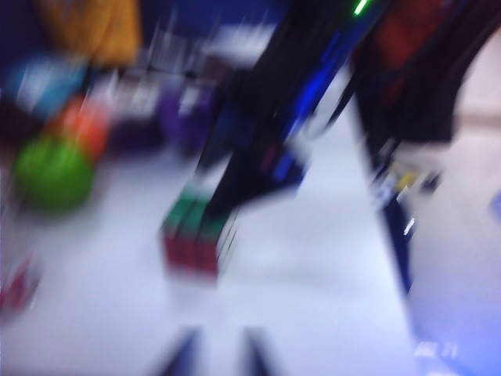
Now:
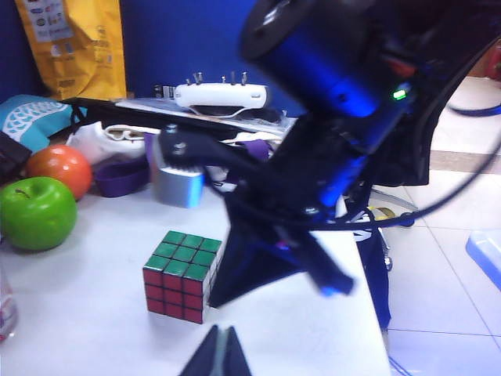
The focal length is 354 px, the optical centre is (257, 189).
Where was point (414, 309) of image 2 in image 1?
[436, 273]
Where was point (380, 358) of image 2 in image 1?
[400, 309]
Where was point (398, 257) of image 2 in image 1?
[421, 221]
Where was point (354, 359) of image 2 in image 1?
[373, 309]
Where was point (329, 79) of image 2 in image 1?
moved
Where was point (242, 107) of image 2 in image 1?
hidden
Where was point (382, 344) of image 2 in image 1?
[402, 296]
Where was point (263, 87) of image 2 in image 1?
hidden
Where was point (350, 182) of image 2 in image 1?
moved
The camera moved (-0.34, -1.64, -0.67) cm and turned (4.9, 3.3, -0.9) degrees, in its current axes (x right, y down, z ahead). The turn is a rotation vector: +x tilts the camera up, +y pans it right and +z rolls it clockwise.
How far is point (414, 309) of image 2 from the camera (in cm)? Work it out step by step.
Same point in image 1: (436, 273)
Lens distortion: small
Without the rotation = (436, 273) rotated by (-4.9, -3.3, 0.9) degrees = (414, 306)
Shift in y = 306 − 309 = -3 px, too small to triangulate
Depth ≈ 139.7 cm
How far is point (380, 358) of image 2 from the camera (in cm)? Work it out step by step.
Same point in image 1: (400, 309)
Lens distortion: small
Without the rotation = (400, 309) rotated by (-4.9, -3.3, 0.9) degrees = (379, 343)
Shift in y = 343 − 358 = -15 px
Pixels from centre = 343 − 189 = 154 px
Depth = (focal length × move down − pixels from centre × move ahead) ÷ shift = (354 × (-1.64) − 154 × (-0.67)) ÷ (-15) = (-580.56 − (-103.18)) ÷ (-15) = -477.38 ÷ (-15) = 31.8 cm
